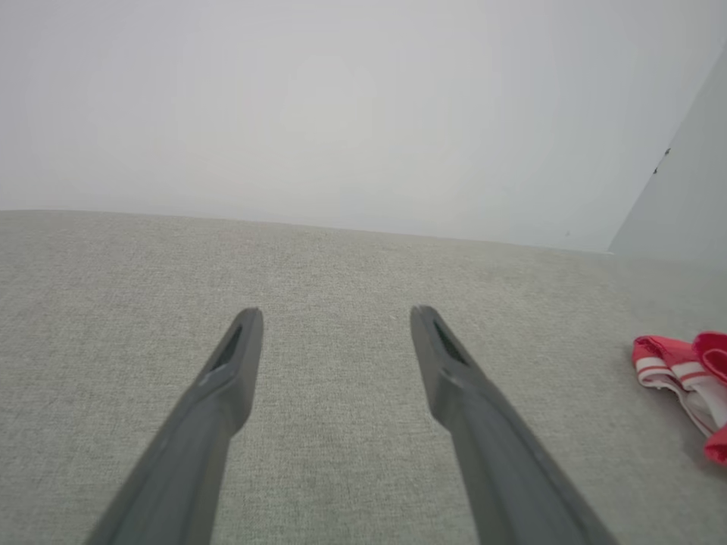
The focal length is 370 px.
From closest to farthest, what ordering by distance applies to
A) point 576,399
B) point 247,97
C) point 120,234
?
point 576,399 < point 120,234 < point 247,97

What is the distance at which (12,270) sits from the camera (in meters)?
0.276

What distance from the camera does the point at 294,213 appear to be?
596 millimetres

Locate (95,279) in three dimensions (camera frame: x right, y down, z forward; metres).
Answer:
(-0.211, 0.006, 0.278)

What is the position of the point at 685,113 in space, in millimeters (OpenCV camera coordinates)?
(558, -275, 651)

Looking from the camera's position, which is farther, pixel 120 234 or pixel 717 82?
pixel 717 82

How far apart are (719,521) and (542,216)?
0.577 metres

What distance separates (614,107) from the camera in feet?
2.017

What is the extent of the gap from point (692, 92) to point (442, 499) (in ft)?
2.607

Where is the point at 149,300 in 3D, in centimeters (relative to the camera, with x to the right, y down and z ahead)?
(-15.9, 2.1, 26.7)

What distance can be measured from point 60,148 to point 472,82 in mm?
585

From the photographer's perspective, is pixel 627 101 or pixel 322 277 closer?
pixel 322 277

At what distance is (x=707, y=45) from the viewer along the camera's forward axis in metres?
0.584

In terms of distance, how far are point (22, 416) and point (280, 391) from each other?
0.134 metres

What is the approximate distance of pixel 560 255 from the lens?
0.461 m

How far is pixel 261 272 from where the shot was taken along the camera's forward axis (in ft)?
1.050

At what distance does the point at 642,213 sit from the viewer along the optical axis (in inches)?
29.04

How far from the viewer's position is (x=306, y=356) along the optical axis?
0.243 metres

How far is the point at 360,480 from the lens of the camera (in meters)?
0.185

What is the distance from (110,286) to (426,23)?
48.7 cm

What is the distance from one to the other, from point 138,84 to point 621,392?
0.598 metres

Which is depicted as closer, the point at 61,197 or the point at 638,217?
the point at 61,197

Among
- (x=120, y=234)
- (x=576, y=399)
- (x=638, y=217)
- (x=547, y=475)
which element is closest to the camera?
(x=547, y=475)
